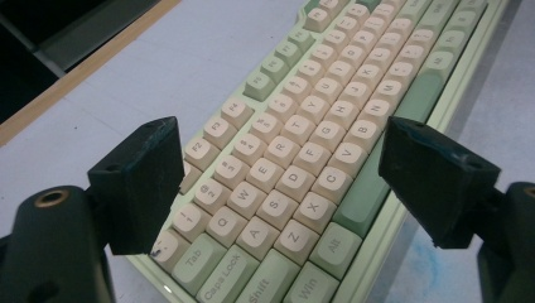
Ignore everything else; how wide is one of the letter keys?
16 mm.
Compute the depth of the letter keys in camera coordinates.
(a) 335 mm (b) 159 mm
b
